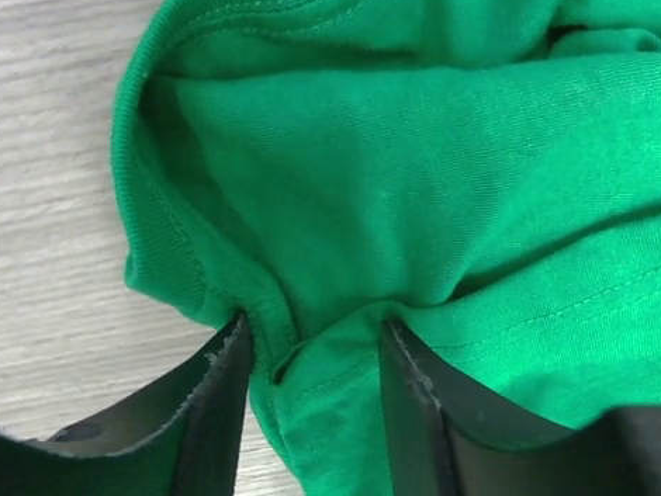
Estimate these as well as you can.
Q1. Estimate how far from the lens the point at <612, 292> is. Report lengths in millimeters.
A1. 130mm

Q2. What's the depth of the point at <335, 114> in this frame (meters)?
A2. 0.117m

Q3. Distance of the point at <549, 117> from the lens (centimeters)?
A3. 11.3cm

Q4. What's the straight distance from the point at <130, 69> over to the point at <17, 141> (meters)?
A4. 0.037m

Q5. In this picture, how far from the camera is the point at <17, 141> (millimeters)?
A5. 131mm

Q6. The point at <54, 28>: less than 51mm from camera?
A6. no

